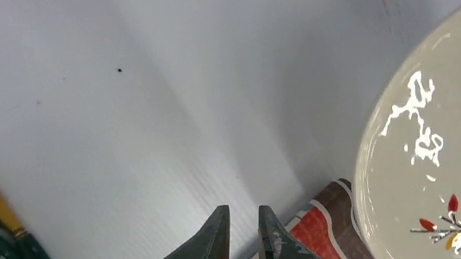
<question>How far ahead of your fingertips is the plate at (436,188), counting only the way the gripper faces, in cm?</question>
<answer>3.5 cm</answer>
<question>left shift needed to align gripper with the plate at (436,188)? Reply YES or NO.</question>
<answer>NO</answer>
